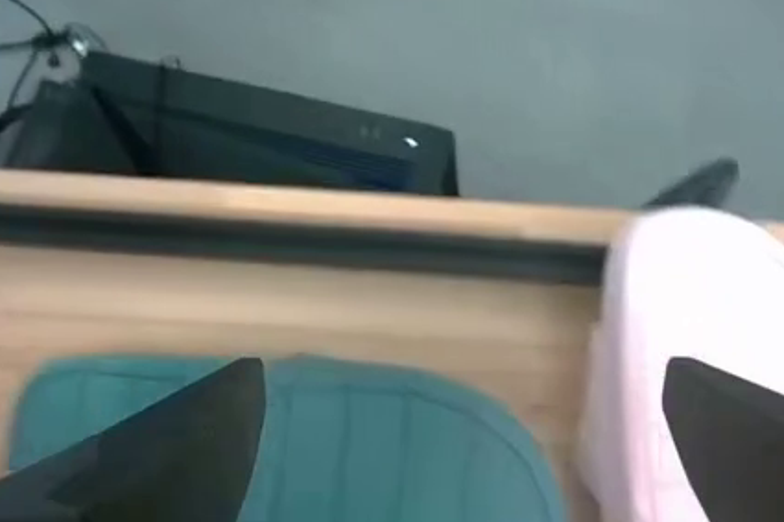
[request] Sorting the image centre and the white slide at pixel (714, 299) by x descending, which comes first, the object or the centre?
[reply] The object
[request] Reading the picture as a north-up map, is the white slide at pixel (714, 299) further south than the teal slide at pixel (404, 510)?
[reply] No
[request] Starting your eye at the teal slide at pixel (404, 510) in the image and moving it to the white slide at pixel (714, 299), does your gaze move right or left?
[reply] Right
